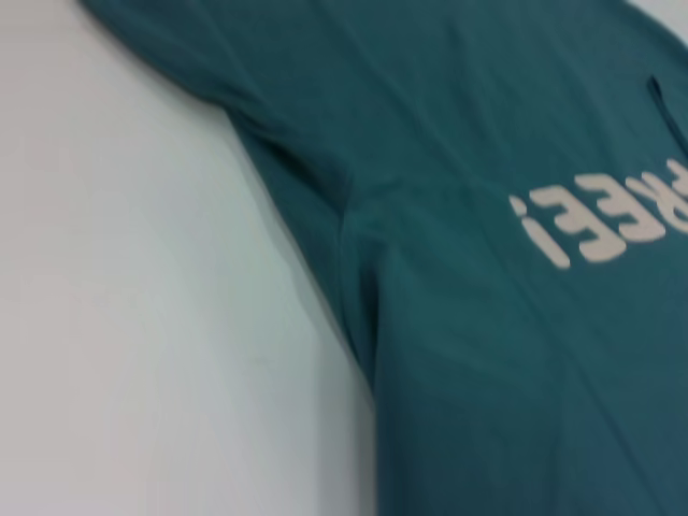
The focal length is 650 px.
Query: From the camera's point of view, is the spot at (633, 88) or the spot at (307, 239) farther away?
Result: spot at (633, 88)
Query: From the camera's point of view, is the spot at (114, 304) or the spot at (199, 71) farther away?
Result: spot at (199, 71)
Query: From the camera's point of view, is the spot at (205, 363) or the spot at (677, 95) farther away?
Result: spot at (677, 95)
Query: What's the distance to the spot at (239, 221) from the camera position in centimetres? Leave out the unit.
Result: 28.4
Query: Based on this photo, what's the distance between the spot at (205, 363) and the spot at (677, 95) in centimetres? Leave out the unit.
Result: 43.8
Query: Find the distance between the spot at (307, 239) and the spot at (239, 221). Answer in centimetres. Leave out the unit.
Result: 3.1
